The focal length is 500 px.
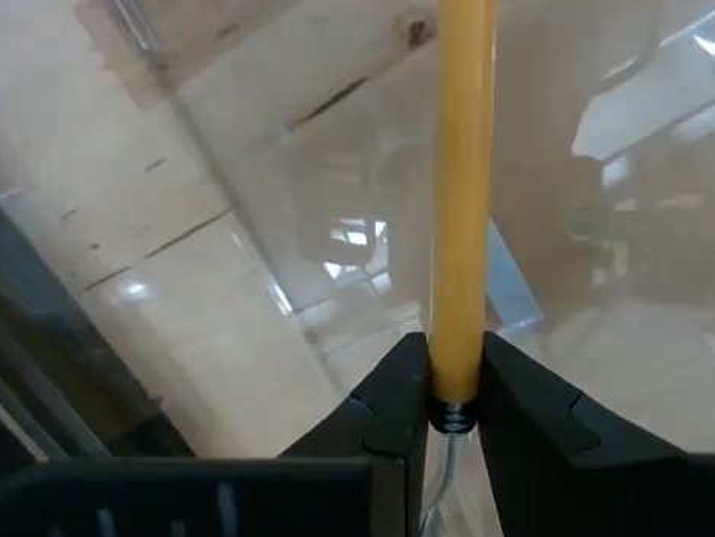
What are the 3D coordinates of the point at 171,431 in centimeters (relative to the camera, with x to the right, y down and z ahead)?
(-5.4, 4.8, 15.2)

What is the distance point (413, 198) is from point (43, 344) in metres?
0.11

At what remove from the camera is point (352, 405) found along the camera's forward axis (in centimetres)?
7.2

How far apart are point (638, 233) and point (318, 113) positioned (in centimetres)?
7.2

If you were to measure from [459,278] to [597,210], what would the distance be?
0.04 meters

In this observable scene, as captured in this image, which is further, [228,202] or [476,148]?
[228,202]

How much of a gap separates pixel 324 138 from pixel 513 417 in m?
0.07

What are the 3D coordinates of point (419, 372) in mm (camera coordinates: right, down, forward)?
(11, 17, 83)

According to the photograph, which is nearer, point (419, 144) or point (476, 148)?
point (476, 148)

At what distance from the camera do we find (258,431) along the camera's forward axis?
147 millimetres

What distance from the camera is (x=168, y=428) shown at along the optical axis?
15.2 cm

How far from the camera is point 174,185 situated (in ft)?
0.40

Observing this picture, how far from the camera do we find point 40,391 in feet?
0.51

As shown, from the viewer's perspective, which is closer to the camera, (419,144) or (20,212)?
(419,144)

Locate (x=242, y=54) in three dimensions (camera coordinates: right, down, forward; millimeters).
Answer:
(-23, -43, 103)

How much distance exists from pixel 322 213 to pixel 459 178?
1.61 inches

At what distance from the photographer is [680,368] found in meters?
0.11

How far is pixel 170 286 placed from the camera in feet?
0.44

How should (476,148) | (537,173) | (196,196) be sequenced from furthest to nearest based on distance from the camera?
(196,196)
(537,173)
(476,148)

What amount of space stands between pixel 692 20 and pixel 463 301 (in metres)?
0.07

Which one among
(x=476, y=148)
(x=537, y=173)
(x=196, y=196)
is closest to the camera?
(x=476, y=148)

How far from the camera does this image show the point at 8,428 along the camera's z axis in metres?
0.16

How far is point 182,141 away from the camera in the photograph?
0.12m
